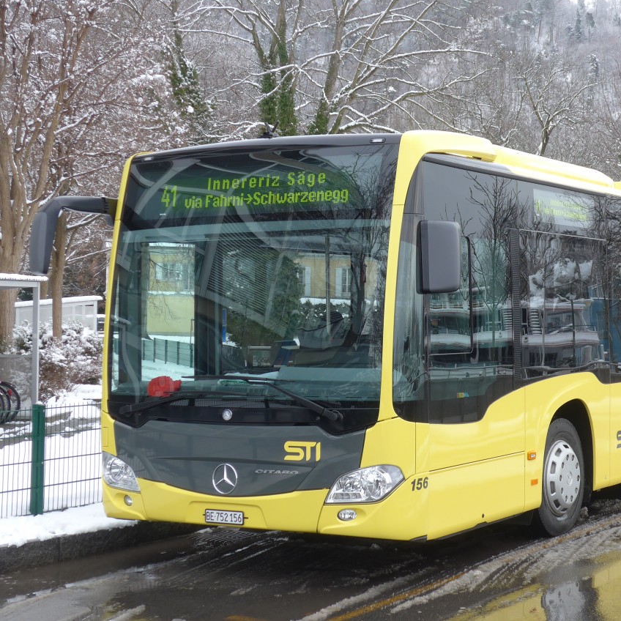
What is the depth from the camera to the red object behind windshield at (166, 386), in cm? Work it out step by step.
Edge pixels: (147, 386), (180, 386)
True span across the view ≈ 22.9 cm
Span in the image = 180 - 147 = 33 px
Focal length ≈ 990 px
Distance = focal length × true span / span in the image = 990 × 22.9 / 33 = 687.0 cm
